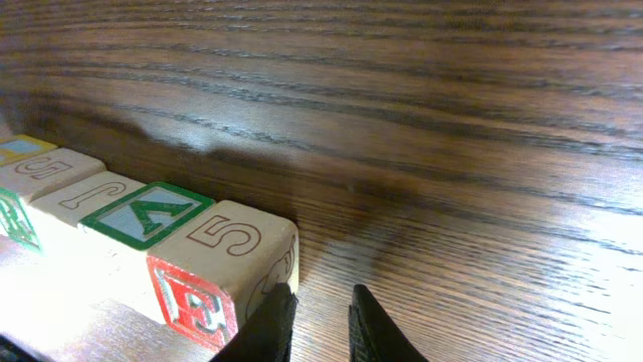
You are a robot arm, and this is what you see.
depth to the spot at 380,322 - 0.069 meters
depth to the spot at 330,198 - 0.091 meters
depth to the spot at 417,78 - 0.067 meters
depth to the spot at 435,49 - 0.064 meters
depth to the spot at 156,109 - 0.107 meters
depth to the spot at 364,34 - 0.068 meters
